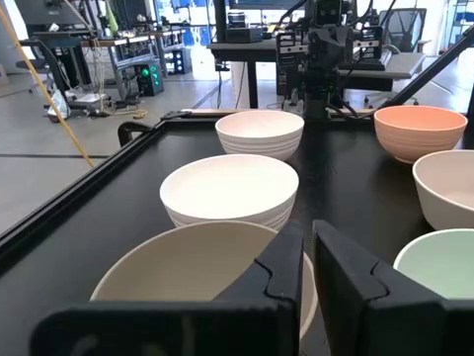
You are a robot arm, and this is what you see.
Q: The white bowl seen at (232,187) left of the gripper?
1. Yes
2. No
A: 1
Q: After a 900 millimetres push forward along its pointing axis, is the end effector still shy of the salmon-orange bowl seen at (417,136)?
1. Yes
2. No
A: 2
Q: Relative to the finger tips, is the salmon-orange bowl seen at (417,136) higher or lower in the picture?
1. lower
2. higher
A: 2
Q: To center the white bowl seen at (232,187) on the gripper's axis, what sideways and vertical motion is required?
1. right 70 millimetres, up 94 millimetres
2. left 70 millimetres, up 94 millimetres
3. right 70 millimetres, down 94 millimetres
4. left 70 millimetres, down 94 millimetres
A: 4
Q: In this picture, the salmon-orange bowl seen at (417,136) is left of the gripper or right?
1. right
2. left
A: 1
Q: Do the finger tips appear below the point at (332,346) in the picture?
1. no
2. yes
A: 1
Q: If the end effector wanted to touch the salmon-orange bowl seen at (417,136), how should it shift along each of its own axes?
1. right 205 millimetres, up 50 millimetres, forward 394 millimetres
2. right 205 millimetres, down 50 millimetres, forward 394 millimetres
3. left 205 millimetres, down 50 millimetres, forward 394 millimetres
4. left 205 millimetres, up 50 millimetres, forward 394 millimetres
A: 2
